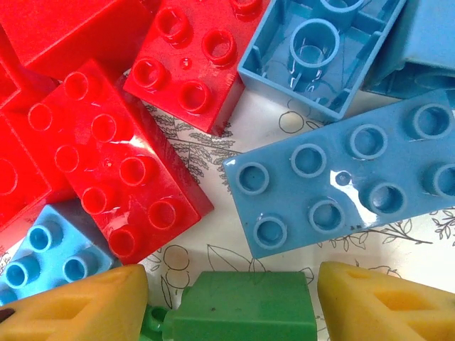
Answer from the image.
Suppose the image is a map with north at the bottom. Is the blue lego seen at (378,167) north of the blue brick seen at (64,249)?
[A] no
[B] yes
A
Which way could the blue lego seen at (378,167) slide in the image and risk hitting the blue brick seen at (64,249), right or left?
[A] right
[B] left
B
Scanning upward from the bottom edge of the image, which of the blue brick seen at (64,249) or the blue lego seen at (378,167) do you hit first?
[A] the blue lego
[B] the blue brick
B
